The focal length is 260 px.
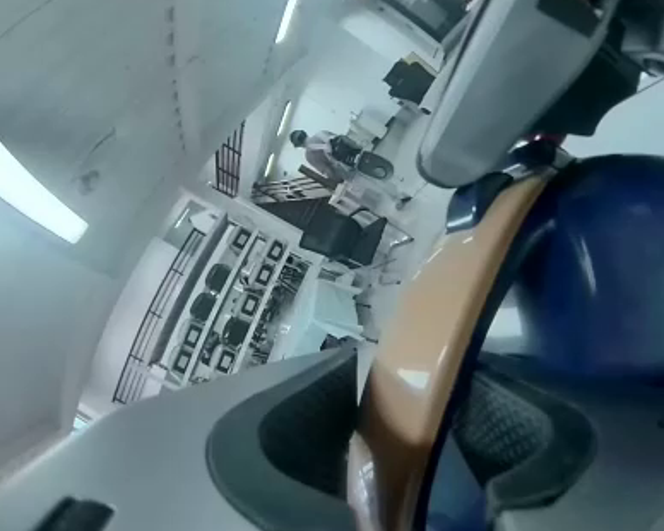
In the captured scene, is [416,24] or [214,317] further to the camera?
[416,24]

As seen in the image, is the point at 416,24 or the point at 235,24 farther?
the point at 416,24

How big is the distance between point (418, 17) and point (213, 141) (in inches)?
216.60

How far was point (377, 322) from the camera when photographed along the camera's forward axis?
2.48 m

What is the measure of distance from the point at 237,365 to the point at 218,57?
339.2cm

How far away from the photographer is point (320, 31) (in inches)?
147.16

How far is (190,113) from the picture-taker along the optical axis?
2610 mm

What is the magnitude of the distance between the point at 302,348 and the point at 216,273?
52.77 inches

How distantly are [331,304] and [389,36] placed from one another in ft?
17.46

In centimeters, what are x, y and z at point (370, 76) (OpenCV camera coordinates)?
(58.4, -368.5, 421.9)

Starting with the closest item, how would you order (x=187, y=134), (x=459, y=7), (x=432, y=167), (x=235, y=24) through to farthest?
(x=432, y=167) → (x=235, y=24) → (x=187, y=134) → (x=459, y=7)

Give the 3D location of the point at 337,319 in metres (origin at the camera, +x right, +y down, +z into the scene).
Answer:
(0.042, 0.453, 2.202)

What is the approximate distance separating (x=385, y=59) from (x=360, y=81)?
0.72m

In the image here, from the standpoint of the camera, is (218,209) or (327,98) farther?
(327,98)

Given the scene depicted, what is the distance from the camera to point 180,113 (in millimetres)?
2587

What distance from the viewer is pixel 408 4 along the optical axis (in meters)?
4.00

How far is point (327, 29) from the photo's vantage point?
12.024 feet

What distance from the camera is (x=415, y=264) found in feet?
7.51

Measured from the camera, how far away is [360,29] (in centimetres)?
367.9

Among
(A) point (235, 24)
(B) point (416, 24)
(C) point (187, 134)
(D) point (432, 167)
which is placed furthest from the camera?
(B) point (416, 24)

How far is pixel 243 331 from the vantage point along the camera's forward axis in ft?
9.46

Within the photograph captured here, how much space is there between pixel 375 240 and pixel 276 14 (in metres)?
3.40

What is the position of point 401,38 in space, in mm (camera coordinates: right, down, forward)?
(1215, -4821, 4105)
